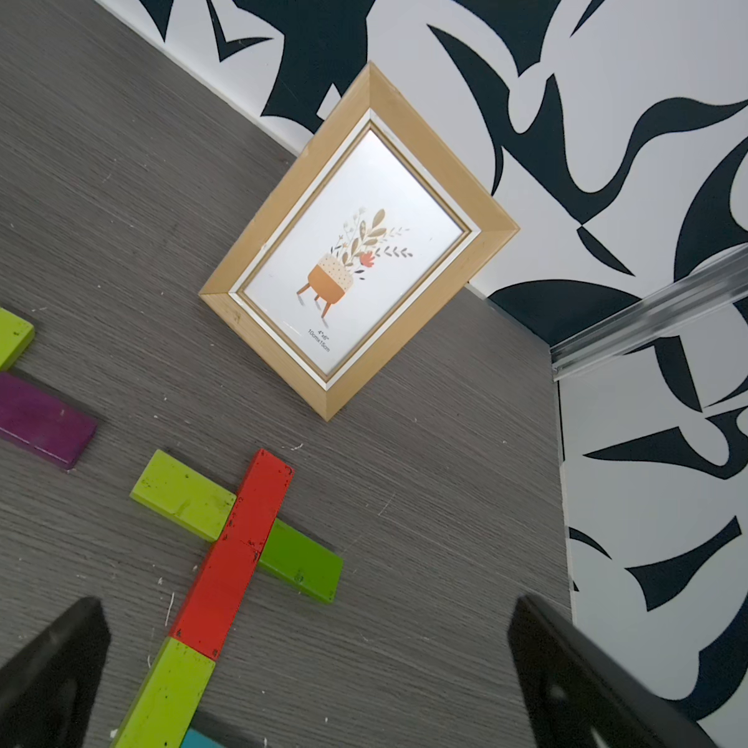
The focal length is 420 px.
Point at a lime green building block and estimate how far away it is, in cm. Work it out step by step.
Position in the image: (161, 710)
Endpoints: (139, 691), (191, 717)
Span in pixels = sqrt((191 - 139)^2 + (717 - 691)^2) = 58 px
Real span: about 3.0 cm
Depth = focal length * real span / span in pixels = 420 * 3.0 / 58 = 21.7 cm
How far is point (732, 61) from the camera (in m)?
0.363
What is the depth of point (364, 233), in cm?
30.3
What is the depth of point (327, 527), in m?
0.319
